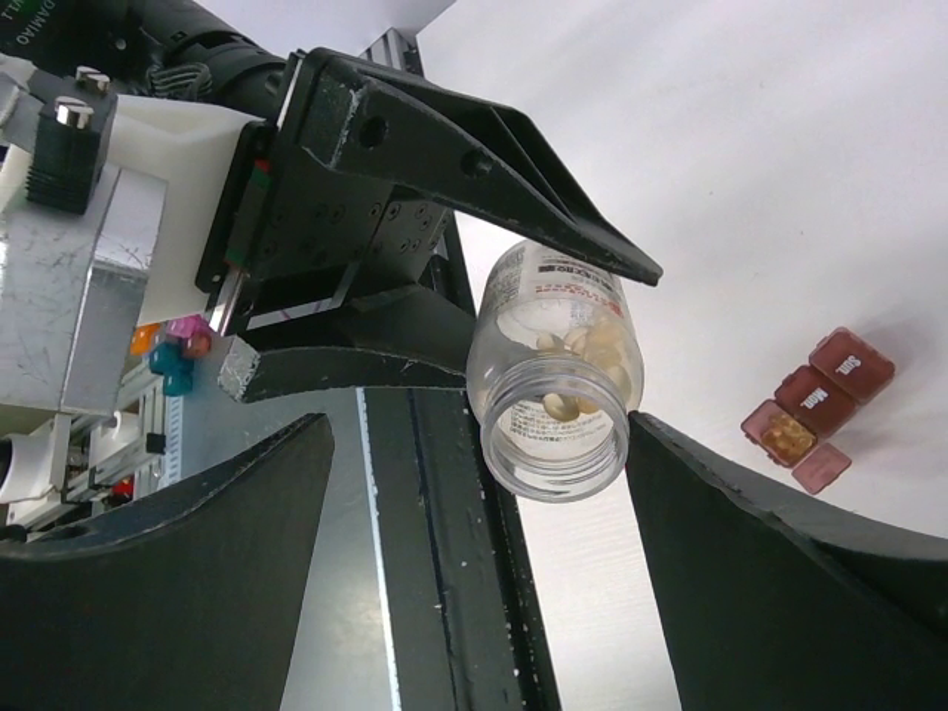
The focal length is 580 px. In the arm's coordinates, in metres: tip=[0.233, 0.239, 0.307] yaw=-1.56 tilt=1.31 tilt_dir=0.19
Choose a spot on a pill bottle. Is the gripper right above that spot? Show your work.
Pill bottle: pixel (554, 362)
Spot straight below the gripper: (485, 428)
Gap right in the image ≈ 0.018 m
Gap up in the image ≈ 0.017 m
Image right, in the arm's axes = (cos(yaw), sin(yaw)) = (cos(-1.56), sin(-1.56)) = (0.011, -1.000)
Image up, in the arm's axes = (-sin(yaw), cos(yaw)) = (1.000, 0.011)
Move = gap right × image right + gap up × image up = 0.018 × (0.011, -1.000) + 0.017 × (1.000, 0.011) = (0.017, -0.018) m
Target = tip + move = (0.233, 0.239) + (0.017, -0.018) = (0.250, 0.221) m
Length of the move = √(0.017² + (-0.018)²) = 0.025 m
Lined up (within 0.02 m)? 0.025 ≥ 0.02, so no
